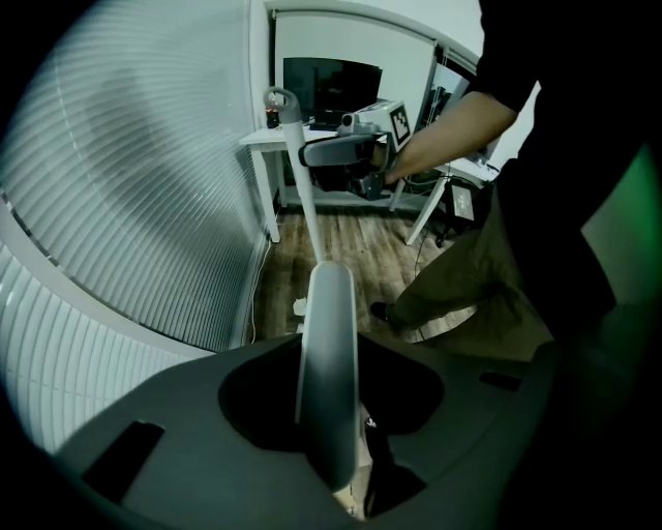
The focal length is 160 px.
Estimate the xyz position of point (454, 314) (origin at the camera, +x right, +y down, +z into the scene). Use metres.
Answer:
(0.912, 0.375, 0.921)

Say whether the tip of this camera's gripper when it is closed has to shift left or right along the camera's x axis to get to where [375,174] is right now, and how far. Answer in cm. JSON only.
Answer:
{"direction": "right", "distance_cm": 7.0}

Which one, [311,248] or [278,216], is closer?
[311,248]

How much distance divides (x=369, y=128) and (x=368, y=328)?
0.893 meters

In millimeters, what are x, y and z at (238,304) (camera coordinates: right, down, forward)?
(-486, 228, 756)

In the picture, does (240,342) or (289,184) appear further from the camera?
(289,184)

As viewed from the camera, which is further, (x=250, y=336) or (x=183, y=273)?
(x=250, y=336)

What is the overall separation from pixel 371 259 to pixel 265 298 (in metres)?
0.789

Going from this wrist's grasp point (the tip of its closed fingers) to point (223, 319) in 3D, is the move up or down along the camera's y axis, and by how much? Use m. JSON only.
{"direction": "down", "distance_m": 0.205}

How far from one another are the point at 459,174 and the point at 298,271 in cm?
119.0

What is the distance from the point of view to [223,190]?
1.926 ft

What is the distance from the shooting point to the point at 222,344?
570 mm

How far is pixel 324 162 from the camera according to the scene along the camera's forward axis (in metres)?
0.173

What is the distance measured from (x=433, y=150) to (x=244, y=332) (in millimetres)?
985

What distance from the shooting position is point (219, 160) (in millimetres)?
516

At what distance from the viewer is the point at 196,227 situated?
43.6 cm

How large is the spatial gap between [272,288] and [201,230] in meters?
0.555

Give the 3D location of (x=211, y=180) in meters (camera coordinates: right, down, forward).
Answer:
(-0.462, -0.323, 0.488)

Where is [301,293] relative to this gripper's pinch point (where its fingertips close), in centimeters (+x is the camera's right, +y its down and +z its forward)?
(-17.5, 13.6, 82.4)

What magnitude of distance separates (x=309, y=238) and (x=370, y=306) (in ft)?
2.232

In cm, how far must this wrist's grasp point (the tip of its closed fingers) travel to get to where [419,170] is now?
29.9

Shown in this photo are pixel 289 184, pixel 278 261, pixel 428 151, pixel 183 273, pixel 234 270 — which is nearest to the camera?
pixel 428 151

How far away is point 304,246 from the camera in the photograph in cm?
115.4

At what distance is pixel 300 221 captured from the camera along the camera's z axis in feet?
4.366

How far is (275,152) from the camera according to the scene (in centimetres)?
106.7

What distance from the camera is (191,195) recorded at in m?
0.394

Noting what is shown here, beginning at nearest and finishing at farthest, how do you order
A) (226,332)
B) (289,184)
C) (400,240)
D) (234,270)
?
1. (226,332)
2. (234,270)
3. (400,240)
4. (289,184)
